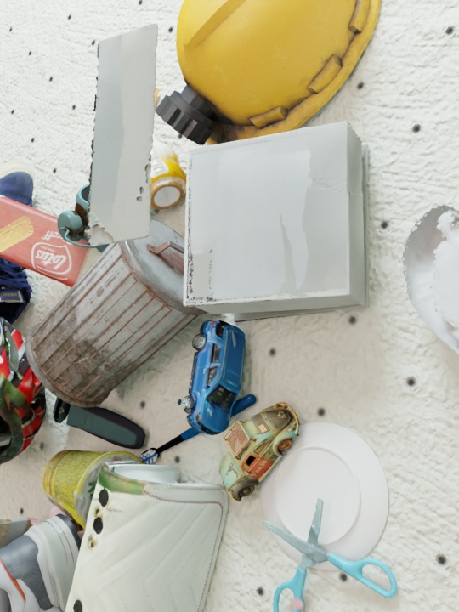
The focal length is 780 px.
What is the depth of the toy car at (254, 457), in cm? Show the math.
Edges: (289, 405), (222, 485)
True size parallel to the image plane ~ 10.2 cm
Size in pixels = sqrt((289 - 222)**2 + (485 - 405)**2) = 104 px
Distance = focal length * true size / size in pixels = 780 * 10.2 / 104 = 76.5 cm
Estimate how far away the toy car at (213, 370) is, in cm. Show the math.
Edges: (224, 321), (204, 433)
True size parallel to the image plane ~ 11.7 cm
Size in pixels = sqrt((224 - 204)**2 + (433 - 321)**2) = 114 px
Distance = focal length * true size / size in pixels = 780 * 11.7 / 114 = 80.1 cm
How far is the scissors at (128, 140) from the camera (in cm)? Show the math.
Edges: (127, 80), (122, 185)
True size parallel to the image plane ~ 13.3 cm
Size in pixels = sqrt((127 - 122)**2 + (185 - 80)**2) = 105 px
Distance = focal length * true size / size in pixels = 780 * 13.3 / 105 = 98.8 cm
